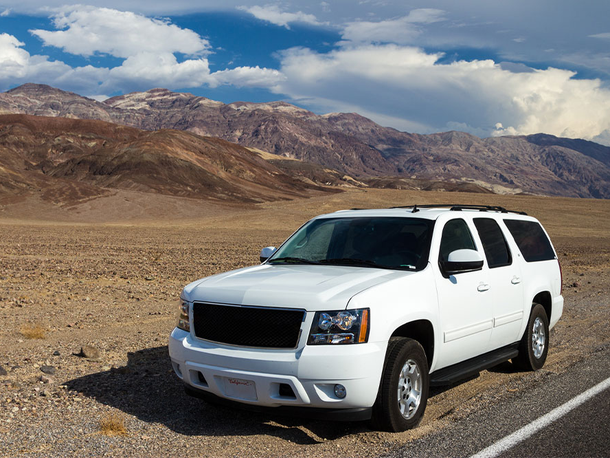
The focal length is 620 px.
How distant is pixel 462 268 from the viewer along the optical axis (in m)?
5.75

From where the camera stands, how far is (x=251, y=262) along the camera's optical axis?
22711 millimetres

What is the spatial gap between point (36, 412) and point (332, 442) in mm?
2704

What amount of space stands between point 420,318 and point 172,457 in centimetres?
228

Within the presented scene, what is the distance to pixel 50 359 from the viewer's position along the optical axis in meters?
7.57

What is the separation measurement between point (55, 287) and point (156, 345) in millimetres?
7277

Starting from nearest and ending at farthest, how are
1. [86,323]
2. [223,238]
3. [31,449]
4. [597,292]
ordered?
[31,449] < [86,323] < [597,292] < [223,238]

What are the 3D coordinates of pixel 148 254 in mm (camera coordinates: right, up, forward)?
(-6530, -1072, 25900)

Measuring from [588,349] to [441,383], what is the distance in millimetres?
3866

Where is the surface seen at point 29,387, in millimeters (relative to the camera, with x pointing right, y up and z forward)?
(-2823, -1621, 6358)

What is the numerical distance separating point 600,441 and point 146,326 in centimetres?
704

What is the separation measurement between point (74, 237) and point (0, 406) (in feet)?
110

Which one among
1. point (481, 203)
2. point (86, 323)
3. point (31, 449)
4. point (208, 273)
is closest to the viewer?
point (31, 449)

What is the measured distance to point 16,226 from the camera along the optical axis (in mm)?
51126

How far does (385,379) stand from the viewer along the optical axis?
5.00 m

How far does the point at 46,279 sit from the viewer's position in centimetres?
1630

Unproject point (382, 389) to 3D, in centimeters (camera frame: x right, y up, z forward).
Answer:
(62, -128, 501)

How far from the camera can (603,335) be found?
947 cm

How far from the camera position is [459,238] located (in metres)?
6.44

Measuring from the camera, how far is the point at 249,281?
213 inches

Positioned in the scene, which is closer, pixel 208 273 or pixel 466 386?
pixel 466 386

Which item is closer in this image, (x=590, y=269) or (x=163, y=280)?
(x=163, y=280)

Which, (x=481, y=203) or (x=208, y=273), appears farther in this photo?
(x=481, y=203)
